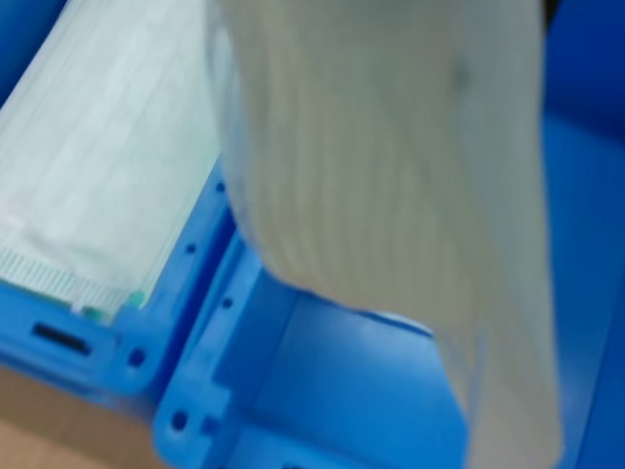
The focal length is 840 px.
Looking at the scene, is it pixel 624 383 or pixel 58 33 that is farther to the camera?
pixel 58 33

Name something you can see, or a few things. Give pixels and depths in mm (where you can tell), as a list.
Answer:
- cotton packet (387, 149)
- mask bin (2, 82): 374 mm

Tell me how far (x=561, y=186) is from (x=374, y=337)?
0.118 meters

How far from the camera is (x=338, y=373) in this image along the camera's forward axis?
0.326m

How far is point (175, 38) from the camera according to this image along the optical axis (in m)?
0.392

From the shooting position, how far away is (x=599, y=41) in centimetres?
36.4

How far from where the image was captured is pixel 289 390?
32.1 cm

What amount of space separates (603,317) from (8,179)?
0.248m

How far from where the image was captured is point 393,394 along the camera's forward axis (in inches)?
12.75

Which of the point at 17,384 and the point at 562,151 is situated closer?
the point at 17,384

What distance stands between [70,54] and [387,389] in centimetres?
20.3

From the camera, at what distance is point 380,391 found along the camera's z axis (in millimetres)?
324

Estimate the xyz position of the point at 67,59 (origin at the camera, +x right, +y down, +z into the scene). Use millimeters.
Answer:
(-107, -77, 379)

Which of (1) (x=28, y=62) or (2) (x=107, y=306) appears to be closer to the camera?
(2) (x=107, y=306)

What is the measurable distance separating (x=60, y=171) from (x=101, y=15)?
8.9 centimetres

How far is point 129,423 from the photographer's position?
31.2 cm

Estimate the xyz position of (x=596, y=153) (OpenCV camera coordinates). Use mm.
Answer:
(134, -38, 392)

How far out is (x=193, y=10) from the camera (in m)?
0.401
